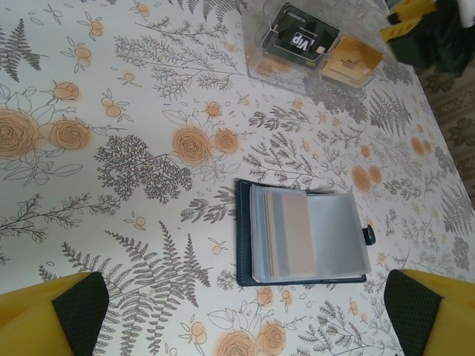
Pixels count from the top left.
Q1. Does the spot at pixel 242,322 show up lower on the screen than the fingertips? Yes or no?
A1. Yes.

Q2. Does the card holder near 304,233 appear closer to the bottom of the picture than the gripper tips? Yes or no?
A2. No.

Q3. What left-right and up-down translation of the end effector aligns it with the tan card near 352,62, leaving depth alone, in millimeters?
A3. 156 millimeters right, 42 millimeters up.

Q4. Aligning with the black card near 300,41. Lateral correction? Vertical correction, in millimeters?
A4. 74 millimeters right, 69 millimeters up.

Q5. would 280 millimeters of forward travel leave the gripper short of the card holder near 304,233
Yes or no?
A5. No.

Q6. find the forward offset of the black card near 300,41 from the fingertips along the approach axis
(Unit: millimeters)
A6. About 332 millimeters.

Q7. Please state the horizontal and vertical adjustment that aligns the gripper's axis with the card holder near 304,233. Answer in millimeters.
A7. 67 millimeters right, 118 millimeters down.

